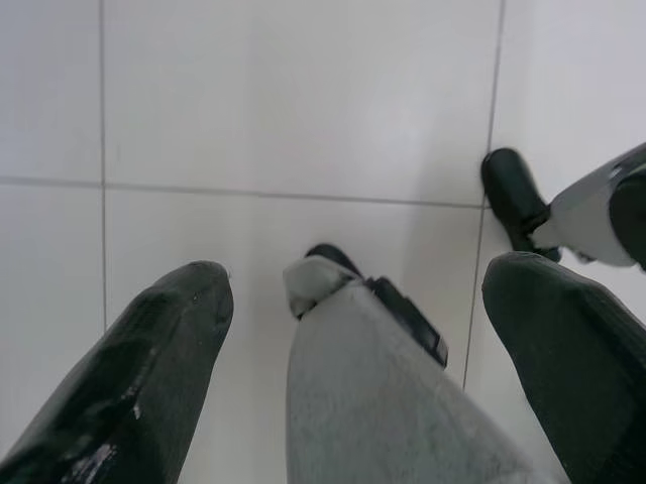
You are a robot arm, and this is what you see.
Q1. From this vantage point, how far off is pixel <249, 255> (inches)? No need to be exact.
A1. 24

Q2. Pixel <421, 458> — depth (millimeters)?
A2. 106

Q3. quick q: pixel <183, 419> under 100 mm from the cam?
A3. Yep

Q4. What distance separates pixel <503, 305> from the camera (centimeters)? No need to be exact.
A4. 10

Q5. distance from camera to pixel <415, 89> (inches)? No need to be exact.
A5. 24

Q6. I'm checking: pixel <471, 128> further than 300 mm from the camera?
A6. Yep

